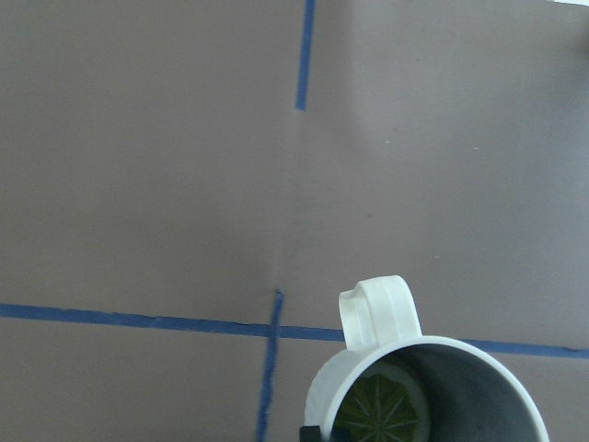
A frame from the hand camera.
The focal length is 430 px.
is the yellow-green lemon slice at (378, 410) further away than 150 mm from cam
(A) Yes
(B) No
=> A
Please compare point (12, 70) and point (356, 298) and say which is nearer to the camera.
(A) point (12, 70)
(B) point (356, 298)
=> B
What distance separates point (207, 157) from the camera?
(A) 1758 mm
(B) 176 mm
(C) 379 mm
(D) 816 mm
=> C
I'd like the distance from the camera to point (562, 276).
(A) 427 mm
(B) 149 mm
(C) 252 mm
(D) 723 mm
=> A
What's the distance to point (540, 116) from the camera position?
(A) 696 mm
(B) 1046 mm
(C) 463 mm
=> C
Can you tell how far point (202, 276) is from the camera?
(A) 357 mm
(B) 207 mm
(C) 119 mm
(D) 69 mm
=> A
From the camera, how far is point (186, 285)?
(A) 3353 mm
(B) 748 mm
(C) 353 mm
(D) 1584 mm
=> C
Compute the norm of the vector from the yellow-green lemon slice at (378, 410) to point (207, 157).
(A) 73 mm
(B) 249 mm
(C) 40 mm
(D) 135 mm
=> B
